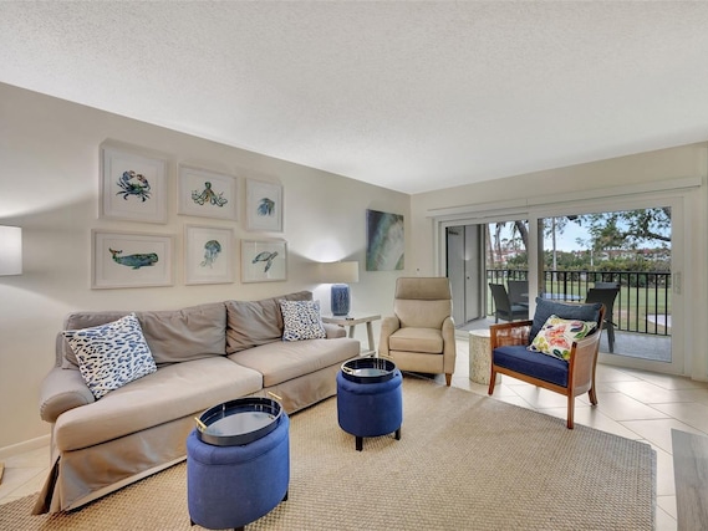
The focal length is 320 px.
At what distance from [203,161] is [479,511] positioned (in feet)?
10.8

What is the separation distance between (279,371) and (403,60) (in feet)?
7.34

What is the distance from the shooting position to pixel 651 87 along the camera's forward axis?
81.9 inches

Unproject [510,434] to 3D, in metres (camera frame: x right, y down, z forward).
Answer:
(1.10, 1.19, 2.18)

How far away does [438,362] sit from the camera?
3.07 meters

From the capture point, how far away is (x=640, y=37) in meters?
1.62

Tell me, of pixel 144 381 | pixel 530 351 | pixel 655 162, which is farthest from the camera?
pixel 655 162

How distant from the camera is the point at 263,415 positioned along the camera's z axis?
1679mm

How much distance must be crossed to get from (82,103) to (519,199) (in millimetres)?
4481

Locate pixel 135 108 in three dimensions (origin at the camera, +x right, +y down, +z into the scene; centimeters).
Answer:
(-164, -118, 245)

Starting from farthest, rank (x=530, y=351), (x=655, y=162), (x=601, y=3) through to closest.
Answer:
(x=655, y=162) → (x=530, y=351) → (x=601, y=3)

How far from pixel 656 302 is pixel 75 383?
16.6 ft

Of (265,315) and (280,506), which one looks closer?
(280,506)

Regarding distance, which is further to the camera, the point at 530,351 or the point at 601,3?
the point at 530,351

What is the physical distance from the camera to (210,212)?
3.00 metres

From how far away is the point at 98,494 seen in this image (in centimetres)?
169

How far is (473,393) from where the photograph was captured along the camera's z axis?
2875 mm

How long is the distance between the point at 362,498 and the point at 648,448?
187cm

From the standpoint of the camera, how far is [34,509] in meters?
1.59

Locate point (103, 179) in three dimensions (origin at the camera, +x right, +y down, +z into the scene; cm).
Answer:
(-187, -64, 244)

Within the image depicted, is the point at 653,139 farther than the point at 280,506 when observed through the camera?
Yes

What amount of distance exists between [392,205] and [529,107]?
2719mm

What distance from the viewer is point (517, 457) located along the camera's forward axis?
1930 mm
